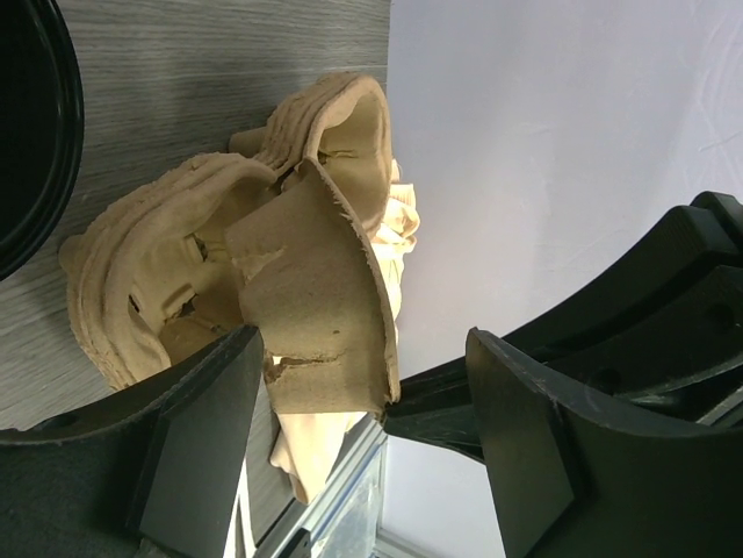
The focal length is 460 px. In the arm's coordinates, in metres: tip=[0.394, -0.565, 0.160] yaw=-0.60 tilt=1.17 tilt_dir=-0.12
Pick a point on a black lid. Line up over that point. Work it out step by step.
Black lid: at (42, 87)
Going straight down, the gripper lands at: (358, 336)
Error right in the picture: about -0.028 m
Error up in the picture: about 0.074 m
Picture right, in the arm's axes = (cos(yaw), sin(yaw)) = (cos(-0.60), sin(-0.60)) = (0.825, -0.565)
Picture up, in the arm's axes = (-sin(yaw), cos(yaw)) = (0.565, 0.825)
Move = error right * picture right + error up * picture up = -0.028 * (0.825, -0.565) + 0.074 * (0.565, 0.825) = (0.019, 0.077) m
New position = tip + move = (0.394, -0.565) + (0.019, 0.077) = (0.413, -0.488) m
Distance to move = sqrt(0.019^2 + 0.077^2) = 0.079 m
Lined up before moving (within 0.02 m)? 0.079 >= 0.02, so no
